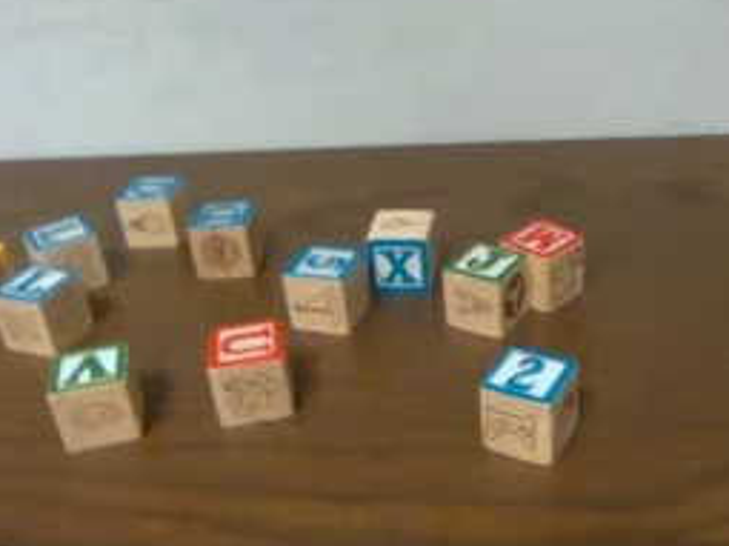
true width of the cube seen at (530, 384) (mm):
38
